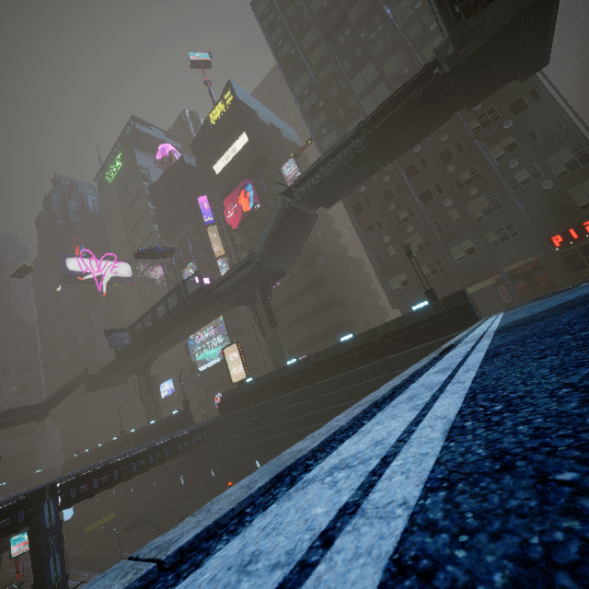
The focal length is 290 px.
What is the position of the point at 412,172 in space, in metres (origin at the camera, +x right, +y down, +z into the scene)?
(11.19, -11.54, 27.88)

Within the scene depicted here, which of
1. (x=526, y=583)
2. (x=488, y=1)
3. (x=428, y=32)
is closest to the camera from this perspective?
(x=526, y=583)

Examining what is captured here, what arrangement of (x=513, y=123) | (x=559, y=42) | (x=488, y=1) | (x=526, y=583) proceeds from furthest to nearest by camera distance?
(x=559, y=42), (x=513, y=123), (x=488, y=1), (x=526, y=583)

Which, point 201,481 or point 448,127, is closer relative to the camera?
point 448,127

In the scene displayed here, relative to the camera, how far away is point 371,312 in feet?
136

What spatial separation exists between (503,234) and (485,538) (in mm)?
30296

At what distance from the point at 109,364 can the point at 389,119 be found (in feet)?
152

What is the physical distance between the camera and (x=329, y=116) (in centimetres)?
3312

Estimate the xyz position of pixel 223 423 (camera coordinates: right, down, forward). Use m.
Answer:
(-6.78, 12.29, 28.00)

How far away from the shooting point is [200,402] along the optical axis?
155 feet

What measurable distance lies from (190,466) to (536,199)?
39.5 metres

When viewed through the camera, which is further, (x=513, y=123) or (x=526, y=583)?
(x=513, y=123)

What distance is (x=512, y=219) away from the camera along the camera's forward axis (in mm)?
24438

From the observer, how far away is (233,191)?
4106cm

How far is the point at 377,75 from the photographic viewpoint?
3008 cm

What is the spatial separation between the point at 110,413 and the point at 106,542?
1507 inches

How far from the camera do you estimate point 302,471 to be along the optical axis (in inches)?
61.6

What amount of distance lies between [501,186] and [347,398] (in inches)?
819

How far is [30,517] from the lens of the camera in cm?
1822

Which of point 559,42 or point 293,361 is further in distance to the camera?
point 559,42

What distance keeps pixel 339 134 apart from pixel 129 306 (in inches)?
2463

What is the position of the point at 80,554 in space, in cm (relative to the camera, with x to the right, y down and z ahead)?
(-3295, 4003, 4534)

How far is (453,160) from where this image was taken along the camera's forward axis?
2709 centimetres
